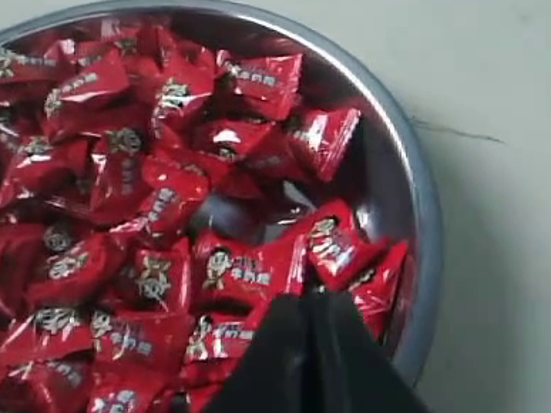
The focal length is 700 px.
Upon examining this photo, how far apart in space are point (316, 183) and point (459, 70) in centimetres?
8.9

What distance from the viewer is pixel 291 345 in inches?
3.83

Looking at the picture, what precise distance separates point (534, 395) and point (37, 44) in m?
0.24

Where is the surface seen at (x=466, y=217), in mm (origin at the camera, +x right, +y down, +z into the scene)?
(73, 4, 267)

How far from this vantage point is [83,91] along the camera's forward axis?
0.902 feet

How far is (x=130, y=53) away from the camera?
0.992ft

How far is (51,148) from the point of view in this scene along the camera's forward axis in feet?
0.89

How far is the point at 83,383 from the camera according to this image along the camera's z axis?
0.795 ft

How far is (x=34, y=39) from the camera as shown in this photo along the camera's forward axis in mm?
304

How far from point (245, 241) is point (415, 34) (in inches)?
5.06

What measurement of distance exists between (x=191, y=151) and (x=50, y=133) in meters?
0.06

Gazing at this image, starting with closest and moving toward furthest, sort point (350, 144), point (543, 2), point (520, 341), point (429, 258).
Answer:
point (429, 258) → point (520, 341) → point (350, 144) → point (543, 2)

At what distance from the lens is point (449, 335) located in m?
0.24

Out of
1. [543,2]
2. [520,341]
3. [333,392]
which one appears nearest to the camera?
[333,392]

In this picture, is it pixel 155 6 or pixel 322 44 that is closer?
pixel 322 44

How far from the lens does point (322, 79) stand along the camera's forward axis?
27.7cm

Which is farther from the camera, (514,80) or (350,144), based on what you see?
(514,80)

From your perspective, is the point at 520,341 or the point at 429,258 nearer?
the point at 429,258

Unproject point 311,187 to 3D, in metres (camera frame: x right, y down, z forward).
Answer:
(0.014, -0.008, 0.276)

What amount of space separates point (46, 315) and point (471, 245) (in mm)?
154

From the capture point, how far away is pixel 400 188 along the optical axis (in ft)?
0.81

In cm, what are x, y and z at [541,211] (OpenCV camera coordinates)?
(10.2, 0.2, 26.4)
